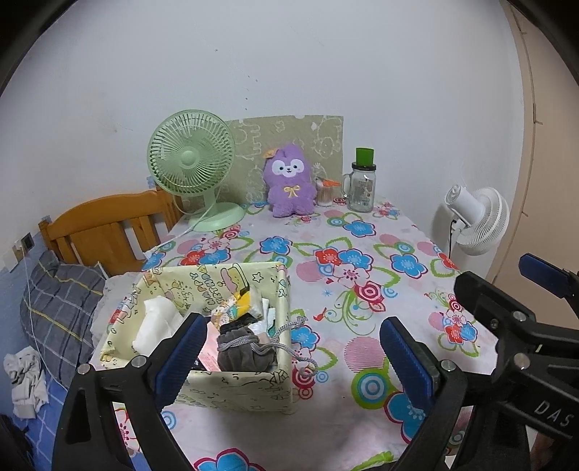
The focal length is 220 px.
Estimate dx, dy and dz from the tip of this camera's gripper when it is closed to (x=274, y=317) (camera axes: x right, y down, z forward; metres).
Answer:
(-0.022, 0.047, 0.145)

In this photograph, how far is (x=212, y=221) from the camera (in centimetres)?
58.3

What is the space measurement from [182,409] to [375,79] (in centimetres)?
92.1

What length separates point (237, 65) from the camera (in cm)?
48.2

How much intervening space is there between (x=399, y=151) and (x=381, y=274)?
21.04 inches

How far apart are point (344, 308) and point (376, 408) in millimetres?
165

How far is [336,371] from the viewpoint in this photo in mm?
244

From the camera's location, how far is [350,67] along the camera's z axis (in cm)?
50.7

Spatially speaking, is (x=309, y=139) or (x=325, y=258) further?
(x=309, y=139)

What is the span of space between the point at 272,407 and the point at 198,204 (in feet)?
2.282

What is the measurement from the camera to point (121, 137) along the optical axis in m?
0.535

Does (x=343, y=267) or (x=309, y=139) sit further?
(x=309, y=139)

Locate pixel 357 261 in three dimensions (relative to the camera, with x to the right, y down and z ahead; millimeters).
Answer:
(131, 15, 432)

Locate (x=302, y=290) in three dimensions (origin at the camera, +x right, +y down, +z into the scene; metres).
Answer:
(0.018, 0.062, 0.371)

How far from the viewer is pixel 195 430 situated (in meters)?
0.174

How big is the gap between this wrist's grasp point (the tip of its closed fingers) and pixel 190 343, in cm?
6.2

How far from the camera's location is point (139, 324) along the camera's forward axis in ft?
0.728

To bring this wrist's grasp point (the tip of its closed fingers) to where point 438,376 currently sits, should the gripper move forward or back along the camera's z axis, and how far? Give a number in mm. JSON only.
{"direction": "back", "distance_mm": 72}

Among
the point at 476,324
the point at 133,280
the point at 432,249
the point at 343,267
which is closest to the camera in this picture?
the point at 476,324

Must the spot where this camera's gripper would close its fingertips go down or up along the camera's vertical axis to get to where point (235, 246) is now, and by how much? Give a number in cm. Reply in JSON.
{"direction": "up", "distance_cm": 5.2}

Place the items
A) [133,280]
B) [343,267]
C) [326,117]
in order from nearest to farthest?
1. [343,267]
2. [133,280]
3. [326,117]

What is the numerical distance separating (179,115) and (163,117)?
268 millimetres

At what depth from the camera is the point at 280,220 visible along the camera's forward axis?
608 mm

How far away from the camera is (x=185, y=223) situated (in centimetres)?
63.0

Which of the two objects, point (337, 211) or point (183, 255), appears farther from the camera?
point (337, 211)

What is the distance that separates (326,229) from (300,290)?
0.227 metres

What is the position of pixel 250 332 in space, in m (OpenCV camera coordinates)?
(-0.043, 0.084, 0.222)
